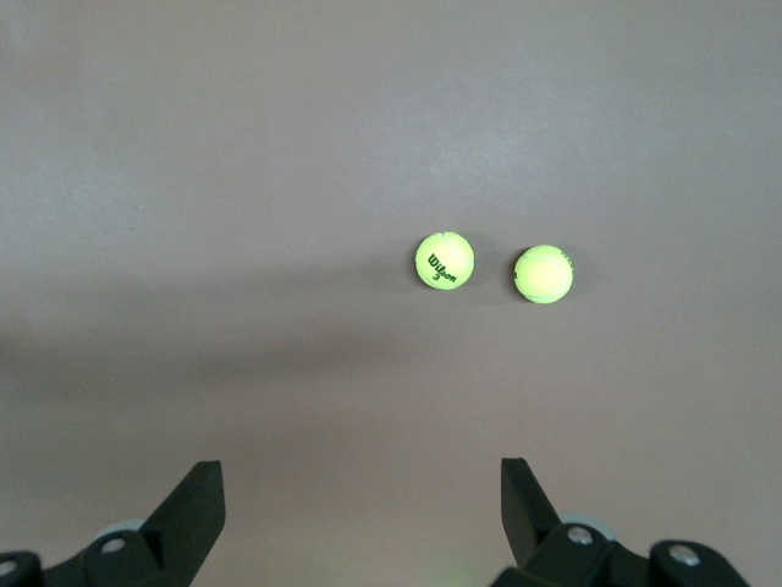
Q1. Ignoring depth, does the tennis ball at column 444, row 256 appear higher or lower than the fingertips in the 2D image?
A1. higher

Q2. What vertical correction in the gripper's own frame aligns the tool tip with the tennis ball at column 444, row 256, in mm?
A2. up by 61 millimeters

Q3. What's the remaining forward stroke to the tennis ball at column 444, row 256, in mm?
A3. 370 millimeters

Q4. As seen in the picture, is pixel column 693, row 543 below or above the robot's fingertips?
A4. below

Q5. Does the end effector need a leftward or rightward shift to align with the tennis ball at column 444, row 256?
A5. right

